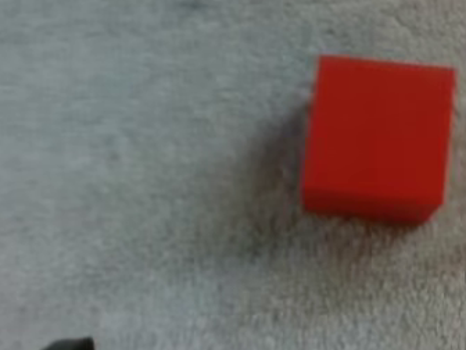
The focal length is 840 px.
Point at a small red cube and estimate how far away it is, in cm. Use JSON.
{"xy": [380, 114], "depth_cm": 23.9}
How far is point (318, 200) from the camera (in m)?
0.252
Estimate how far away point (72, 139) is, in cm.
27.7
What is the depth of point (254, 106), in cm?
27.9
